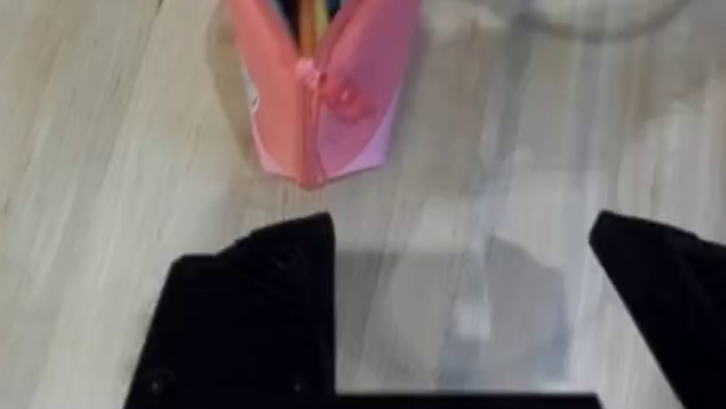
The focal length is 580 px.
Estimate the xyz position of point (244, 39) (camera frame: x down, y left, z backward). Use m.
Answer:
(-0.090, 0.064, -0.311)

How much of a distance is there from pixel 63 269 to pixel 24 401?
7.9cm

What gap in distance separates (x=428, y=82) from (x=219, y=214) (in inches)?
6.32

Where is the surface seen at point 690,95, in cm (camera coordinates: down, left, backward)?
(-7.2, -21.3, -38.9)

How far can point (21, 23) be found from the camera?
37.7 centimetres

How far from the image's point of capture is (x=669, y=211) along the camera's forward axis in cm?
37.5

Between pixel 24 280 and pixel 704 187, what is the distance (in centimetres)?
42.8

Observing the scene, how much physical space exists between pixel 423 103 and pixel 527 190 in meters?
0.09

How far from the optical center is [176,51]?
0.38m

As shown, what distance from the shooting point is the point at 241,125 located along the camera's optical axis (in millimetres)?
372

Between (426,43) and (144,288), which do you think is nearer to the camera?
(144,288)

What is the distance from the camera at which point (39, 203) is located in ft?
1.17

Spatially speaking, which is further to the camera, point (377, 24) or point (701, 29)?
point (701, 29)

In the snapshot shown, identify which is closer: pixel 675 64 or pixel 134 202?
pixel 134 202

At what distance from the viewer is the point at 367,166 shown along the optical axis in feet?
1.17

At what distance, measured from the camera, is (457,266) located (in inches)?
14.26

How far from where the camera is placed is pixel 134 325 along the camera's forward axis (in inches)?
13.63
